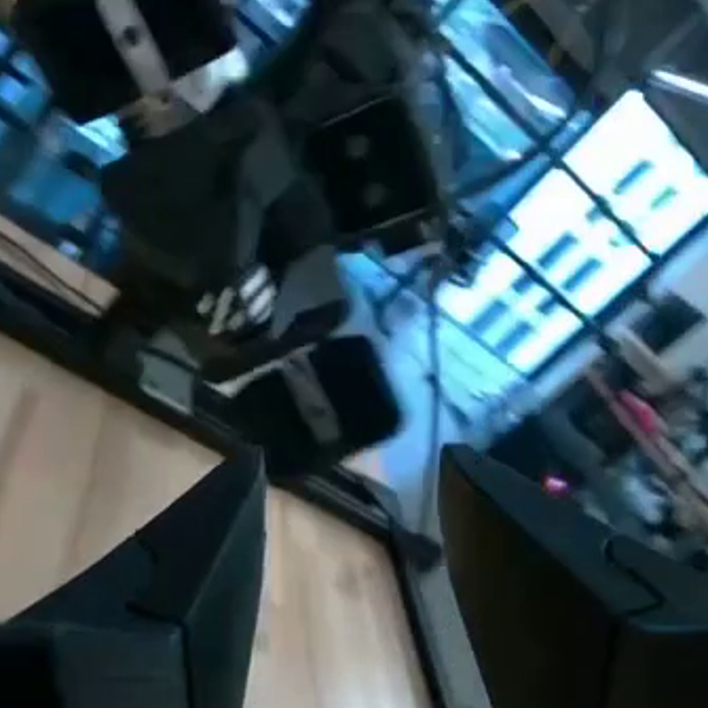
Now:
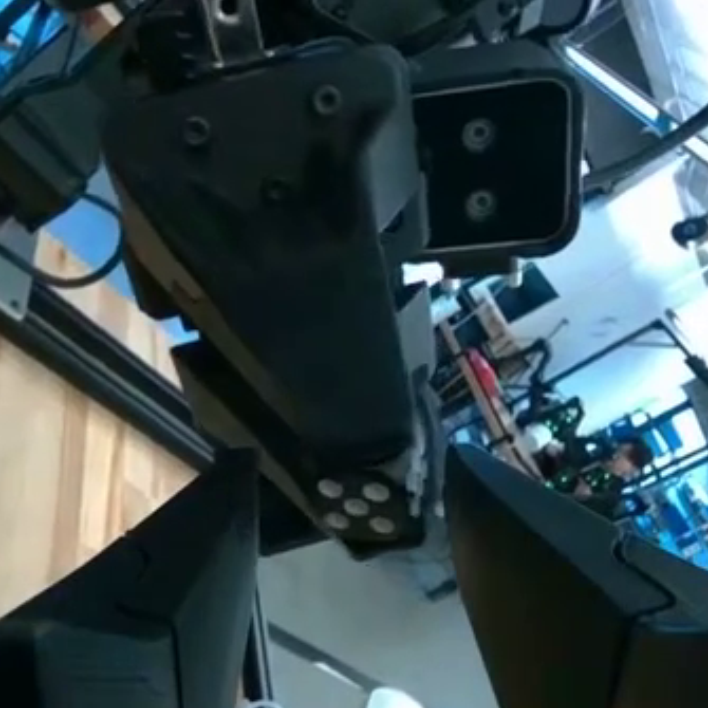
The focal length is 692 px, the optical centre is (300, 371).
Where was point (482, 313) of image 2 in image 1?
[627, 353]
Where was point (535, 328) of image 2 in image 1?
[690, 357]
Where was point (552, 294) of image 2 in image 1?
[697, 318]
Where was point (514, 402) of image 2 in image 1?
[682, 439]
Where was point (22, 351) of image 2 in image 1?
[195, 442]
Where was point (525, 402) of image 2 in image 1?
[695, 437]
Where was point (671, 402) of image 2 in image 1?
out of view
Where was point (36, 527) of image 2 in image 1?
hidden
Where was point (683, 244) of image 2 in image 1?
out of view
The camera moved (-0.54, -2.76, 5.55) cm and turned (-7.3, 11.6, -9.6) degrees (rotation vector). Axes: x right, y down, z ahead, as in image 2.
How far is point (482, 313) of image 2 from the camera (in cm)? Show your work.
Match in image 1: (627, 353)
Lens distortion: small
Without the rotation = (627, 353) rotated by (7.3, -11.6, 9.6) degrees = (476, 309)
Disparity in x = 476 - 482 = -6 px, too small to triangulate
Depth by eye ≈ 427.6 cm
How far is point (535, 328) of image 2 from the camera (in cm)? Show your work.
Match in image 1: (690, 357)
Lens distortion: small
Without the rotation = (690, 357) rotated by (7.3, -11.6, 9.6) degrees = (528, 322)
Disparity in x = 528 - 535 = -7 px, too small to triangulate
Depth by eye ≈ 434.6 cm
